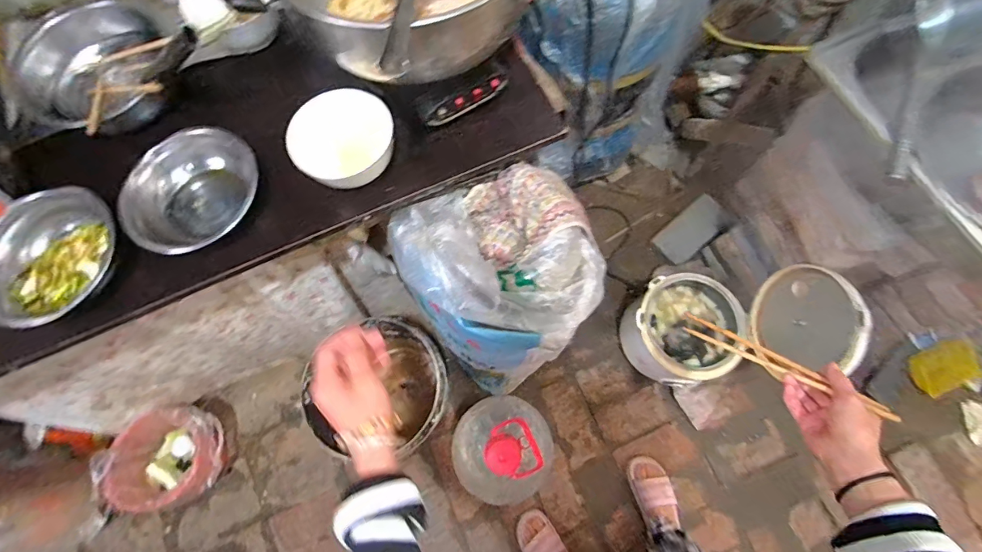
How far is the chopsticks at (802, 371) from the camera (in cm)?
55.0
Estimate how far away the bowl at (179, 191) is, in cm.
61.3
